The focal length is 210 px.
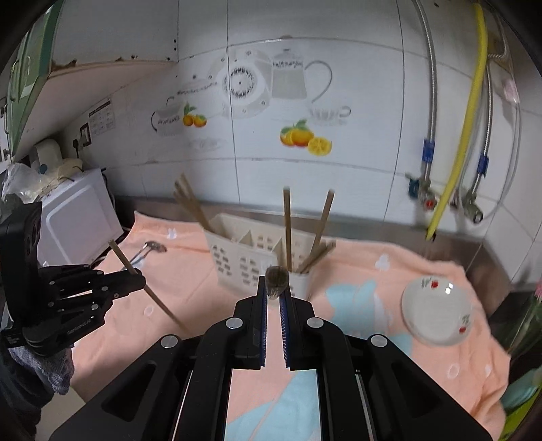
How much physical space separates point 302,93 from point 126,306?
56.4cm

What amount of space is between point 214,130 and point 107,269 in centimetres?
46.0

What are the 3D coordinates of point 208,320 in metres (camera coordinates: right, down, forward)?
(-0.117, 0.168, 0.356)

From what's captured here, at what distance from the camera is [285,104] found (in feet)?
1.095

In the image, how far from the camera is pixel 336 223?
0.417m

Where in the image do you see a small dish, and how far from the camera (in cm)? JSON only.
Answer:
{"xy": [437, 315], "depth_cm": 29.9}

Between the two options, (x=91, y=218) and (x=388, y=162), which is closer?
(x=388, y=162)

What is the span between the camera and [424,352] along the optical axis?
25.0cm

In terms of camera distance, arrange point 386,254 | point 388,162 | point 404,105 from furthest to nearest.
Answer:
point 386,254, point 388,162, point 404,105

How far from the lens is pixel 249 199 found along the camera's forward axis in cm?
47.5

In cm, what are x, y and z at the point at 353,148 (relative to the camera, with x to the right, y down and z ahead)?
(15.4, -15.3, 34.6)

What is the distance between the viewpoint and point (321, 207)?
43.6 centimetres

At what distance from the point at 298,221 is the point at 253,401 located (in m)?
0.352

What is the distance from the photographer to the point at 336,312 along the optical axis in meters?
0.363

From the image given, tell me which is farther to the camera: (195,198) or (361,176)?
(195,198)

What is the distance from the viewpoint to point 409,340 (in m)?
0.283

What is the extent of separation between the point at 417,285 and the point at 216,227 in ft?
1.438

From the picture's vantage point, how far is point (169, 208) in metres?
0.525
